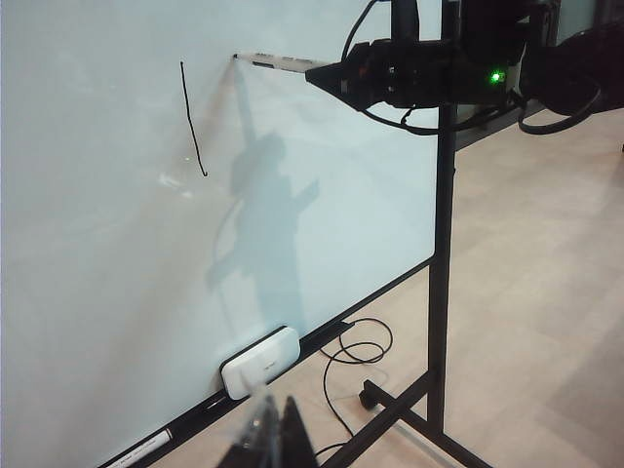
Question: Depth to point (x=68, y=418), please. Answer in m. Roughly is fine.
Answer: 0.52 meters

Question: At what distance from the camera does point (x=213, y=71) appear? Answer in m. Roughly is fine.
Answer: 0.51 meters

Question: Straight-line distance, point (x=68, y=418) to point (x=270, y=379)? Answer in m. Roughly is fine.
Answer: 0.27 meters

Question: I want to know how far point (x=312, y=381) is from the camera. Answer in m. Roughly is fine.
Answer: 1.58 meters

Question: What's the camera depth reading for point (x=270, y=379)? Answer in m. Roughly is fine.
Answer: 0.67 meters

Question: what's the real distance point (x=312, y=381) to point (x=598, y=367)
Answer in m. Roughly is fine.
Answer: 0.97 meters

